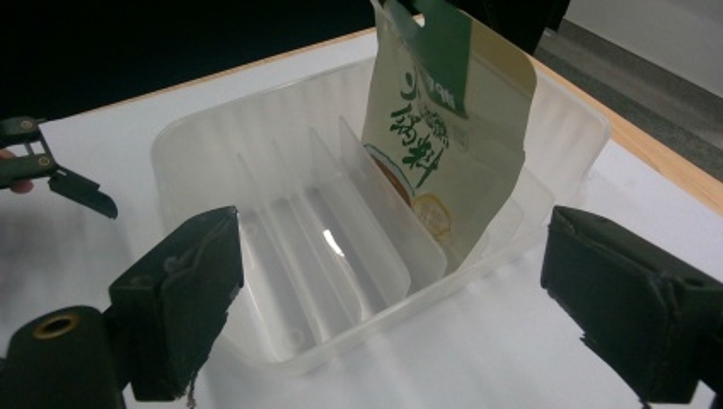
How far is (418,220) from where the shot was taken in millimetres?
201

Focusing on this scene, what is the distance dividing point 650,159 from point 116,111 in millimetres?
511

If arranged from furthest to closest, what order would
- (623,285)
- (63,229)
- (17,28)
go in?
1. (17,28)
2. (63,229)
3. (623,285)

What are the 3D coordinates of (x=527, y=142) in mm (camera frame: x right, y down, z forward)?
(116, -43, 258)

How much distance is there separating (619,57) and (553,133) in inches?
61.03

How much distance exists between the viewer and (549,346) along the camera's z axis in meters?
0.22

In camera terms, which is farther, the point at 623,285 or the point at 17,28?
the point at 17,28

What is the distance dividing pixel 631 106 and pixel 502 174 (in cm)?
150.6

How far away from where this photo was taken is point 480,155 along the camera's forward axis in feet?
0.54

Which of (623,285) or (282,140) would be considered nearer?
(623,285)

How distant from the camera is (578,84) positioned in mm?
1395

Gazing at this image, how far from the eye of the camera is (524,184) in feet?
0.75

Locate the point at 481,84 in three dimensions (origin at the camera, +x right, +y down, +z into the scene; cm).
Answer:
(4.2, -4.1, 12.7)

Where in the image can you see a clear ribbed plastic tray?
(282, 282)

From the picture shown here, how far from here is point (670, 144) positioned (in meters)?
1.20

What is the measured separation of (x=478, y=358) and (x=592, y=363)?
6.7 centimetres

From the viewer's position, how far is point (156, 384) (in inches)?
2.49

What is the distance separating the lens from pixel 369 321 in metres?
0.18
